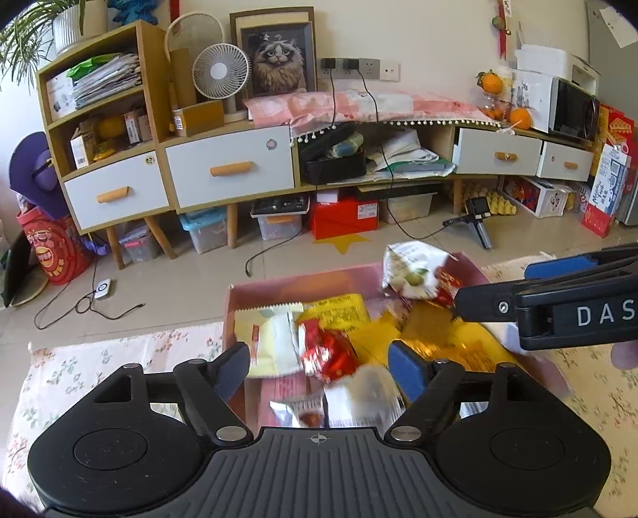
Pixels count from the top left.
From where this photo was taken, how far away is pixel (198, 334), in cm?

approx. 27.7 cm

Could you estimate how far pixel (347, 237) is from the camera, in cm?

approx. 99.0 cm

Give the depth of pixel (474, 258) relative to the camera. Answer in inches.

approx. 34.4 in

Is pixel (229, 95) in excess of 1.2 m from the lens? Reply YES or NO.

NO

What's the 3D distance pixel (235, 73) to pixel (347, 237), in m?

approx. 0.644 m

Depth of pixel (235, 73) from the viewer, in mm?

approx. 702 mm

